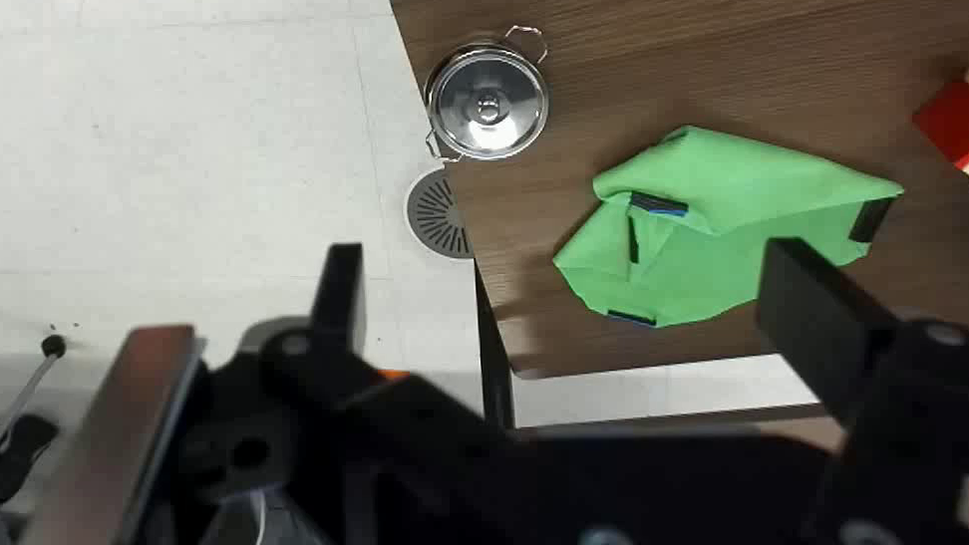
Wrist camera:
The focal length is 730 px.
viewer distance to the cloth: 70.7cm
the metal pot width (real): 10.2cm
the metal pot camera distance: 61.7cm
3D distance between the cloth located at 656,262 and the metal pot located at 487,90: 24.6cm
